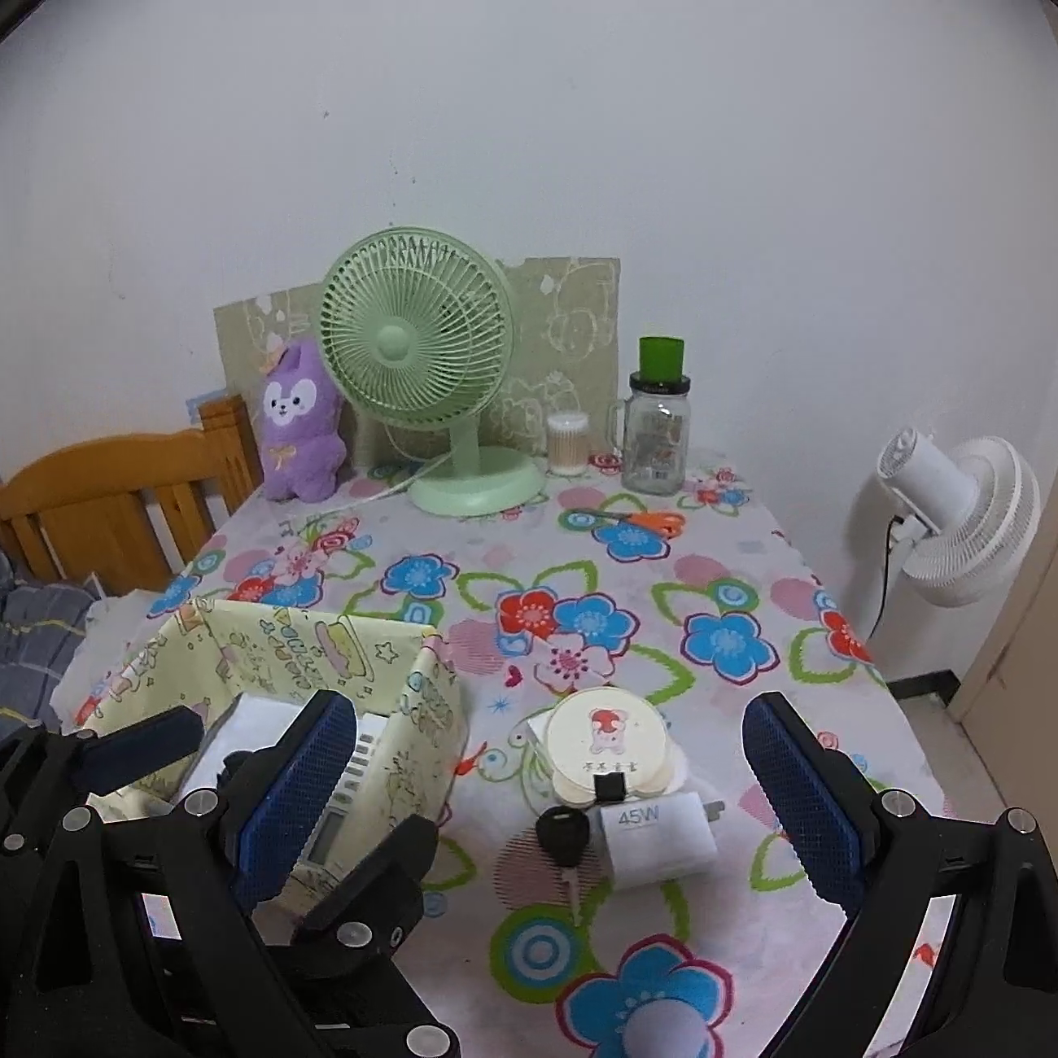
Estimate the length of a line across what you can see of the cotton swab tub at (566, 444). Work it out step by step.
Actual size: about 8.4 cm
Edges: (567, 411), (569, 475)
Size in pixels = sqrt((569 - 567)^2 + (475 - 411)^2) = 64 px
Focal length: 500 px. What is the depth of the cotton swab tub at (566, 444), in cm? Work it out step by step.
Depth = focal length * actual size / size in pixels = 500 * 8.4 / 64 = 65.6 cm
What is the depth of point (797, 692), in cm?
33.0
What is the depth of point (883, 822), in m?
0.060
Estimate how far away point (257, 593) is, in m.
0.451
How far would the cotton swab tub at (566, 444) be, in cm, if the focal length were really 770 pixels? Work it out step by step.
Depth = focal length * actual size / size in pixels = 770 * 8.4 / 64 = 101.1 cm
